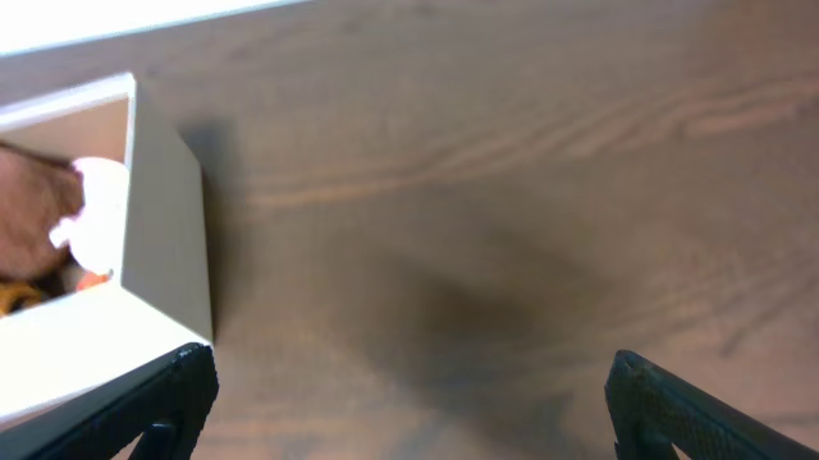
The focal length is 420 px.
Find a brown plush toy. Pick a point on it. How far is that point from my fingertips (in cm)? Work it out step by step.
Where the fingertips would meet: pixel (404, 380), depth ≈ 9.5 cm
Brown plush toy: pixel (41, 185), depth ≈ 29.0 cm
Ahead = object depth − fingertip depth = 29.0 − 9.5 = 19.5 cm
Right of the fingertips ≈ -25.6 cm
Down from the fingertips ≈ -6.5 cm
Straight-line distance = √(ahead² + right² + down²) = √(19.5² + (-25.6)² + (-6.5)²) = 32.8 cm
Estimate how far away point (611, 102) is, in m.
0.388
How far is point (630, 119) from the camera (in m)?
0.374
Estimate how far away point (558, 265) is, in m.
0.303
